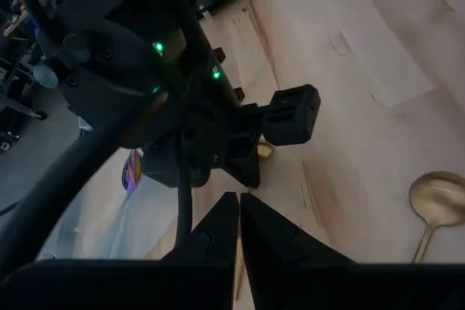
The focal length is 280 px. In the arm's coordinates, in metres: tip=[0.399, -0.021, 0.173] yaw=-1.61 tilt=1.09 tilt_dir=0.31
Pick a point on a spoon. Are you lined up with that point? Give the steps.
Spoon: at (442, 192)
Where the gripper would land if lowered vertically: (347, 289)
Offset right in the image ~ 0.087 m
Offset up in the image ~ 0.051 m
Image right, in the arm's axes = (cos(yaw), sin(yaw)) = (cos(-1.61), sin(-1.61)) = (-0.039, -0.999)
Image up, in the arm's axes = (-sin(yaw), cos(yaw)) = (0.999, -0.039)
Move = offset right * image right + offset up * image up = 0.087 * (-0.039, -0.999) + 0.051 * (0.999, -0.039) = (0.048, -0.089) m
Target = tip + move = (0.399, -0.021) + (0.048, -0.089) = (0.447, -0.110) m
Length of the move = sqrt(0.048**2 + (-0.089)**2) = 0.101 m
Lined up (within 0.02 m)? 0.101 >= 0.02, so no
